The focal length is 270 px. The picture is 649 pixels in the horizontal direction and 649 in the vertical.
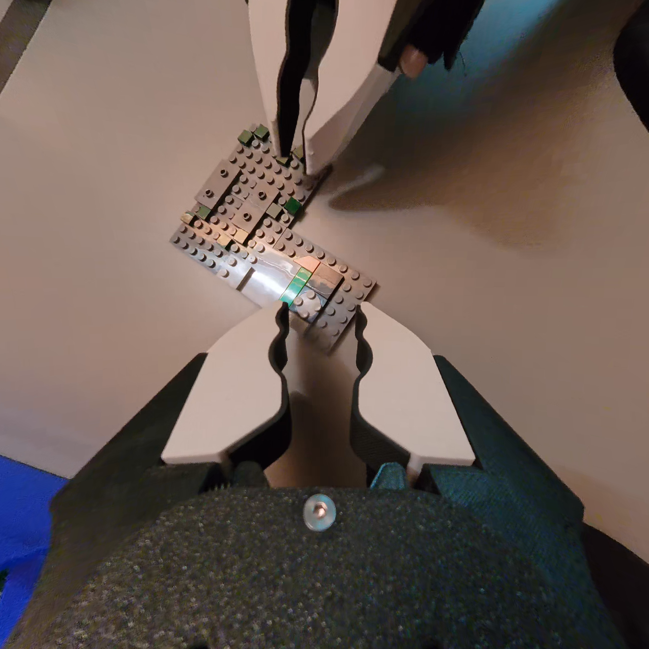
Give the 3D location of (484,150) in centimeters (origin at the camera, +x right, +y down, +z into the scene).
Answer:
(9.2, -10.0, 15.6)

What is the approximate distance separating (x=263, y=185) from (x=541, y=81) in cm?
17.3

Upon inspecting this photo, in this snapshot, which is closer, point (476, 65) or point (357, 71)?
point (357, 71)

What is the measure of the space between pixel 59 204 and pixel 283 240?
0.180 metres

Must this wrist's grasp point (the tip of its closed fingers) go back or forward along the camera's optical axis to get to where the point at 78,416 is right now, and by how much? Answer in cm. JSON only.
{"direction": "forward", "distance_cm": 2.8}

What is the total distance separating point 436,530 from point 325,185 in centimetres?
17.4

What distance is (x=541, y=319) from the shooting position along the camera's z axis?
13.8 centimetres

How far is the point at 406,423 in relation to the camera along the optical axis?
0.070 m

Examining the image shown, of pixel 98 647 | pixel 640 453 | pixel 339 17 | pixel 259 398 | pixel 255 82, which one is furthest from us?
pixel 255 82

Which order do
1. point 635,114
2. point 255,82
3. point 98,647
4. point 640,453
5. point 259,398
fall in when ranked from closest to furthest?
point 98,647 → point 259,398 → point 640,453 → point 635,114 → point 255,82

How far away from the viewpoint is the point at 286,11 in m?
0.109

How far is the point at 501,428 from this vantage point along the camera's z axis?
2.72 inches

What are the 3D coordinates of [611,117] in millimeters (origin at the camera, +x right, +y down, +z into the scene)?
(155, -112, 147)

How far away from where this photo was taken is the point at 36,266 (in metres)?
0.196

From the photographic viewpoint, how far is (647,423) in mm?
123

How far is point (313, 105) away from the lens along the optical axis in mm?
121

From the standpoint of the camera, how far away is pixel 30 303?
192 mm

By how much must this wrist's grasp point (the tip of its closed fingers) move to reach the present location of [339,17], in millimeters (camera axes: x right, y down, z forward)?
(7, -105, -42)

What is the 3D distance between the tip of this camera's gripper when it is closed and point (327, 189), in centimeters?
7.9

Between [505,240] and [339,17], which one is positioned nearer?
[339,17]

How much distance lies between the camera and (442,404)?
0.248 ft

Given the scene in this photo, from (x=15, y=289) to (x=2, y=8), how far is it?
0.285m

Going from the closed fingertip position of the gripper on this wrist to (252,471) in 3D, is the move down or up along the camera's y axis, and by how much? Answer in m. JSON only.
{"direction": "down", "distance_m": 0.041}

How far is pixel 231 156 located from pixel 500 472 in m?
0.214

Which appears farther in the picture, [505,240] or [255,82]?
[255,82]

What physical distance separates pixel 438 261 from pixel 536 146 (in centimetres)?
8.5

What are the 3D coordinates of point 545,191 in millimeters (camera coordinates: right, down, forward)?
(119, -72, 147)
